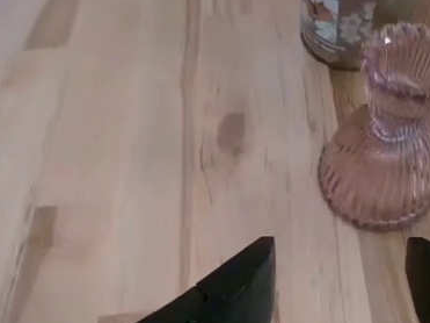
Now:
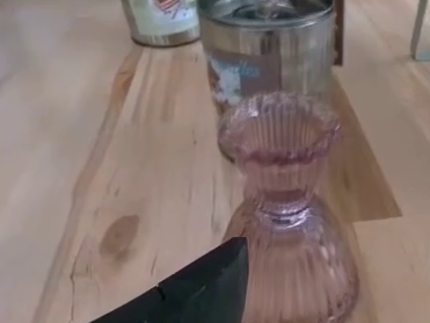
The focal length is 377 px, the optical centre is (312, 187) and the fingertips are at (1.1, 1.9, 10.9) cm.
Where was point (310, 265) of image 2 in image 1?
[407, 171]
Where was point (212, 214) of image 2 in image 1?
[307, 112]
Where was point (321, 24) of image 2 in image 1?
out of view
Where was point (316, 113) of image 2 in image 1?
out of view
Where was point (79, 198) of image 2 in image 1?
[187, 94]
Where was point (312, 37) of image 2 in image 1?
out of view
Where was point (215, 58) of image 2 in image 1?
out of view
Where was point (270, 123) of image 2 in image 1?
[400, 54]
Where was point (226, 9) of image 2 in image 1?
out of view
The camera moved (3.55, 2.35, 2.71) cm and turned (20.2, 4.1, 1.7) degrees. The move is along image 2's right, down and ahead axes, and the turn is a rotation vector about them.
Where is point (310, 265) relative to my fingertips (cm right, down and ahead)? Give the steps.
Match in image 1: (407, 171)
Lens distortion: small
With the camera's turn undone = (407, 171) rotated by (-20.2, -4.1, -1.7) degrees = (384, 304)
Shift in x = 384 − 310 = 74 px
Pixels from centre = 384 − 312 = 72 px
Depth = (focal length × move right − pixels from centre × move ahead) ÷ shift = (377 × 3.55 − 72 × 2.71) ÷ 74 = (1338.35 − 195.12) ÷ 74 = 1143.23 ÷ 74 = 15.4 cm
Right of the camera = (x − centre x) × depth ÷ focal length = (310 − 312) × 15.4 ÷ 377 = -0.1 cm
Down from the camera = (y − centre y) × depth ÷ focal length = (265 − 187) × 15.4 ÷ 377 = 3.2 cm
From the fingertips = (right, down, depth) − fingertips = (-0.1, 3.2, 15.4) − (1.1, 1.9, 10.9) = (-1.2, 1.3, 4.5) cm
If I closed now, would that point be between the fingertips? no
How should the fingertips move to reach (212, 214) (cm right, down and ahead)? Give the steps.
Match in image 1: (307, 112)
Lens distortion: small
With the camera's turn undone = (307, 112) rotated by (-20.2, -4.1, -1.7) degrees = (280, 247)
Shift in x = 280 − 212 = 68 px
Pixels from centre = 280 − 312 = -32 px
Depth = (focal length × move right − pixels from centre × move ahead) ÷ shift = (377 × 3.55 − (-32) × 2.71) ÷ 68 = (1338.35 − (-86.72)) ÷ 68 = 1425.07 ÷ 68 = 21.0 cm
Right of the camera = (x − centre x) × depth ÷ focal length = (212 − 312) × 21.0 ÷ 377 = -5.6 cm
Down from the camera = (y − centre y) × depth ÷ focal length = (214 − 187) × 21.0 ÷ 377 = 1.5 cm
From the fingertips = (right, down, depth) − fingertips = (-5.6, 1.5, 21.0) − (1.1, 1.9, 10.9) = (-6.7, -0.4, 10.1) cm
If I closed now, would that point be between the fingertips? no
